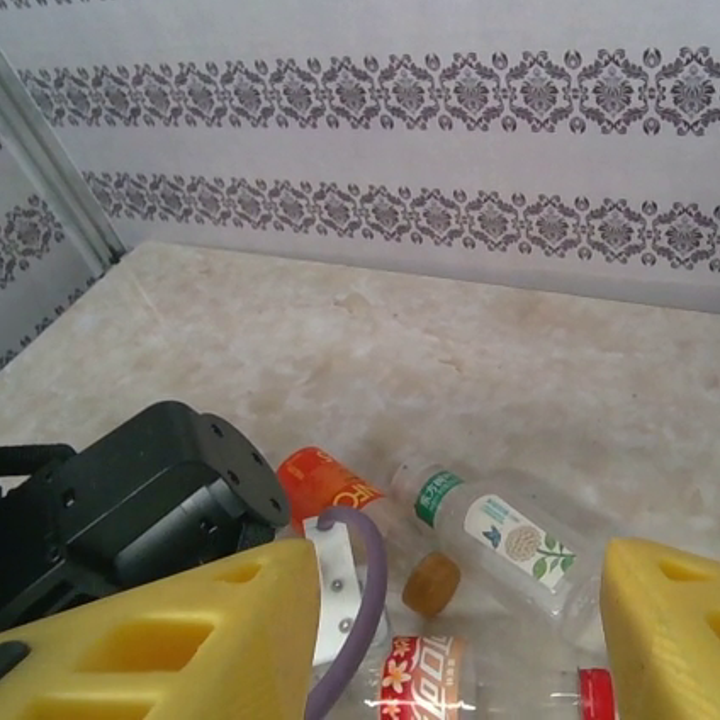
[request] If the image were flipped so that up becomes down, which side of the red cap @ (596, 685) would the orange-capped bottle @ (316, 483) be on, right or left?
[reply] left
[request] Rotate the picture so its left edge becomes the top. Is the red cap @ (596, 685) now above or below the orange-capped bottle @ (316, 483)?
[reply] below
